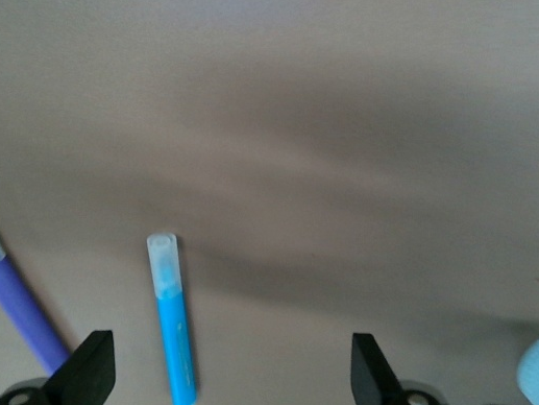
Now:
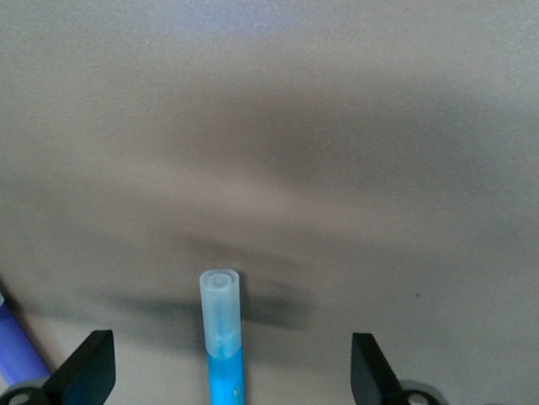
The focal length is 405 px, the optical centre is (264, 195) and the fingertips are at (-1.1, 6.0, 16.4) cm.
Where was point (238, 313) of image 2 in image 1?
[177, 264]
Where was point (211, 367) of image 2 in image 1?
[159, 305]
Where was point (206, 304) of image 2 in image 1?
[152, 258]
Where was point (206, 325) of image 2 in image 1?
[154, 273]
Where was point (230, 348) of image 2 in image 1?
[173, 291]
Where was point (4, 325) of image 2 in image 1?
[6, 274]
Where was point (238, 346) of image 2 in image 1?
[179, 289]
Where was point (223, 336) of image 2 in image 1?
[166, 282]
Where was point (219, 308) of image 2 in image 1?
[162, 261]
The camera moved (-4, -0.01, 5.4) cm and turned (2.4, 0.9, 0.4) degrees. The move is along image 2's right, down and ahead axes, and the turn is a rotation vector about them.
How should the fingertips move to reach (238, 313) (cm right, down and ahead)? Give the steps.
Match in image 1: (177, 264)
Lens distortion: small
Without the rotation = (177, 264) rotated by (-2.4, -0.9, -0.4) degrees = (170, 283)
Shift in x = 170 − 238 = -68 px
Pixels from centre = 170 − 264 = -94 px
Depth = (focal length × move right − pixels from centre × move ahead) / shift = (405 × (-4) − (-94) × 5.4) / (-68) = (-1620 − (-507.6)) / (-68) = -1112.4 / (-68) = 16.4 cm
Right of the camera = (x − centre x) × depth / focal length = (238 − 264) × 16.4 / 405 = -1.1 cm
Down from the camera = (y − centre y) × depth / focal length = (313 − 195) × 16.4 / 405 = 4.8 cm
Offset = (right, down, depth) − fingertips = (-1.1, 4.8, 16.4) − (-1.1, 6.0, 16.4) = (0.0, -1.2, 0.0) cm
Between the fingers? maybe
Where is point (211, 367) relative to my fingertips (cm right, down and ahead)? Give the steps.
Match in image 1: (159, 305)
Lens distortion: small
Without the rotation = (159, 305) rotated by (-2.4, -0.9, -0.4) degrees = (152, 325)
Shift in x = 152 − 211 = -59 px
Pixels from centre = 152 − 264 = -112 px
Depth = (focal length × move right − pixels from centre × move ahead) / shift = (405 × (-4) − (-112) × 5.4) / (-59) = (-1620 − (-604.8)) / (-59) = -1015.2 / (-59) = 17.2 cm
Right of the camera = (x − centre x) × depth / focal length = (211 − 264) × 17.2 / 405 = -2.3 cm
Down from the camera = (y − centre y) × depth / focal length = (367 − 195) × 17.2 / 405 = 7.3 cm
Offset = (right, down, depth) − fingertips = (-2.3, 7.3, 17.2) − (-1.1, 6.0, 16.4) = (-1.2, 1.3, 0.8) cm
Between the fingers? maybe
